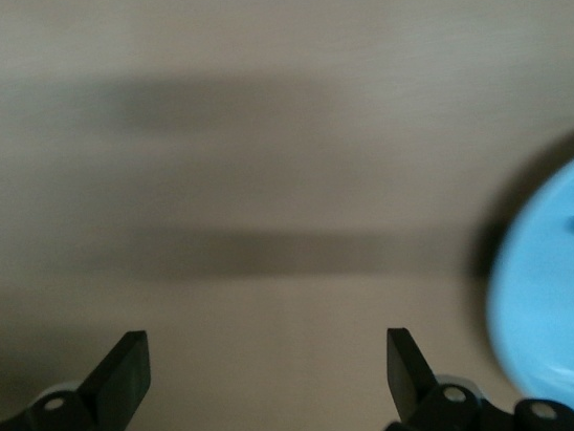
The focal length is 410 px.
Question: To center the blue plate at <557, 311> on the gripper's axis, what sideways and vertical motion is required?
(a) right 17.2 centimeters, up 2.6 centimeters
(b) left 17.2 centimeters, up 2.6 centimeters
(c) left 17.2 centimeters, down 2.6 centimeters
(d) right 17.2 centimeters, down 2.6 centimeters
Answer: d

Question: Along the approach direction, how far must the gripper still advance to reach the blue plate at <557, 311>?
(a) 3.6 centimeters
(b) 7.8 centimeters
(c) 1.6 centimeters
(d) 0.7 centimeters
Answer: b

